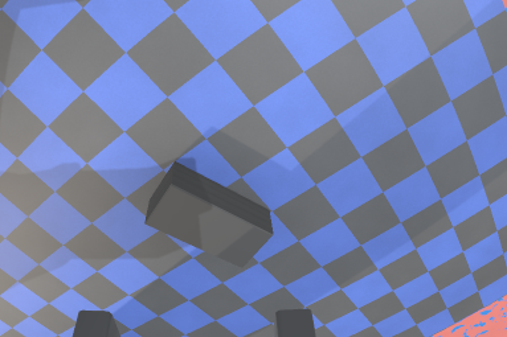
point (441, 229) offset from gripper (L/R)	0.134 meters right.
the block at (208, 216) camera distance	0.184 meters.
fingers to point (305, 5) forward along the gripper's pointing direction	0.099 meters.
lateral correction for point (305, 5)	0.040 meters right.
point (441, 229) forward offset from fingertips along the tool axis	0.095 meters.
